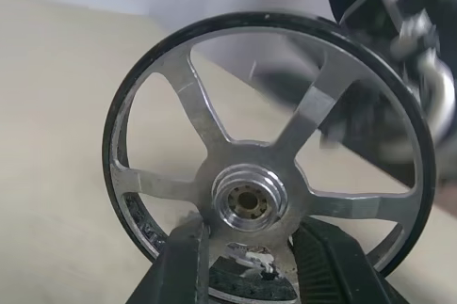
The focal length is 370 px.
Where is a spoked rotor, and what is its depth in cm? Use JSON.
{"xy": [250, 191], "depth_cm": 9.2}
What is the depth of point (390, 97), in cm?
7.9
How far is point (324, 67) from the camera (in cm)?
7.9
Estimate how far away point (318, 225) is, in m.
0.082
